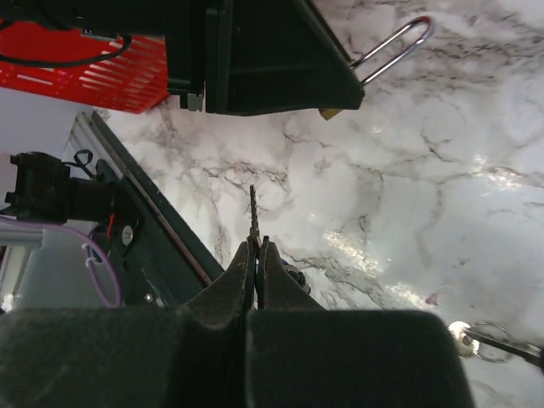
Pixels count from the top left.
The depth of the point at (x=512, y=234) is 18.8 cm.
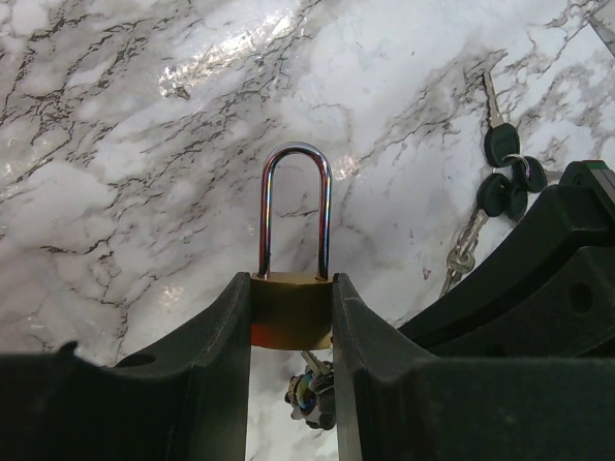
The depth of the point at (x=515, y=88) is 27.0 cm.
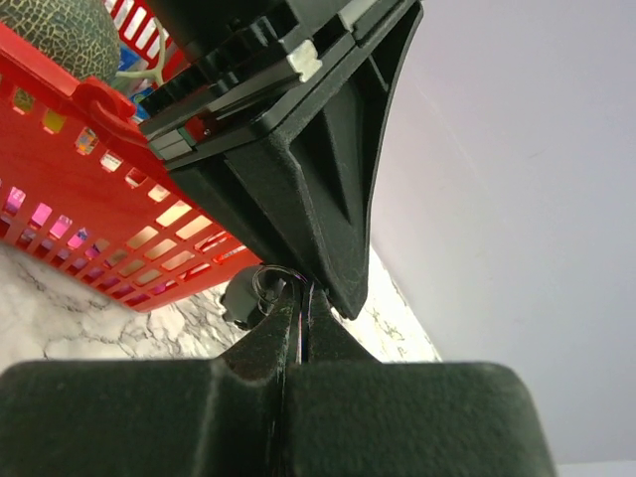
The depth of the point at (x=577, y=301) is 62.6 cm.
